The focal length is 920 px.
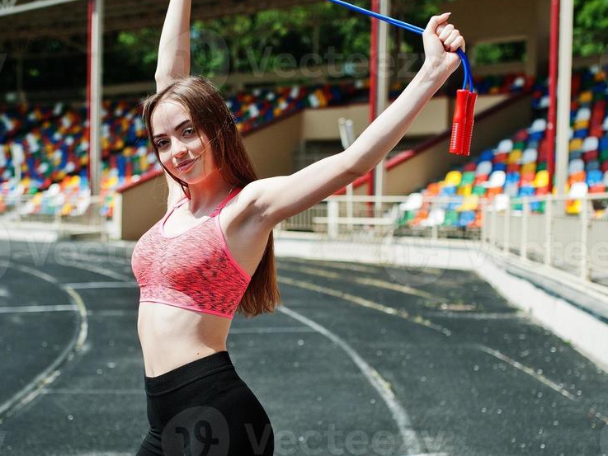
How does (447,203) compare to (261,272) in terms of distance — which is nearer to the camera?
(261,272)

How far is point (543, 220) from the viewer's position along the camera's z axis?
14.1 m

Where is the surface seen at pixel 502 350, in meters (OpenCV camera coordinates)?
(2.04, 1.26, 9.55)

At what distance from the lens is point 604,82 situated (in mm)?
29147

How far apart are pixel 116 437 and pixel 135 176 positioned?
2888cm

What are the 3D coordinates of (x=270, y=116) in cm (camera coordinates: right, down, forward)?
(-129, -417, 3489)

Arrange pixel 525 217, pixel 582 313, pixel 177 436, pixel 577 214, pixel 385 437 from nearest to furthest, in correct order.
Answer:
pixel 177 436 → pixel 385 437 → pixel 582 313 → pixel 577 214 → pixel 525 217

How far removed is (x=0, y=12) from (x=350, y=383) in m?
28.4

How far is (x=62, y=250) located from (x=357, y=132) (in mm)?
10852

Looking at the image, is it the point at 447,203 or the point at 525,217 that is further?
the point at 447,203

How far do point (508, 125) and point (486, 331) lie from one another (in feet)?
63.6

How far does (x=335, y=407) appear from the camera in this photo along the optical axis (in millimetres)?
6866

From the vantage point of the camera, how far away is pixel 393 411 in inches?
267

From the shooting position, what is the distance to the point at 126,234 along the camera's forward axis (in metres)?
28.5

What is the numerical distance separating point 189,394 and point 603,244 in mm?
9306

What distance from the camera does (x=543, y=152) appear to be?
26.2m

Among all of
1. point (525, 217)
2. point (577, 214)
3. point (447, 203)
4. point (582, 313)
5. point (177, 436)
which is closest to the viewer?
point (177, 436)

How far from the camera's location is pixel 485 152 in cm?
2831

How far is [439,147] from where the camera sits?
28.2 meters

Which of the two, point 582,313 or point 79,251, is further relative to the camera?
point 79,251

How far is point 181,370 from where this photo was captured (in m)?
2.22

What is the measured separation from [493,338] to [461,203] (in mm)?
11282

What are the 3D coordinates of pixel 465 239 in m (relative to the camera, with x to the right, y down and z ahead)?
(3.60, 0.27, 20.82)
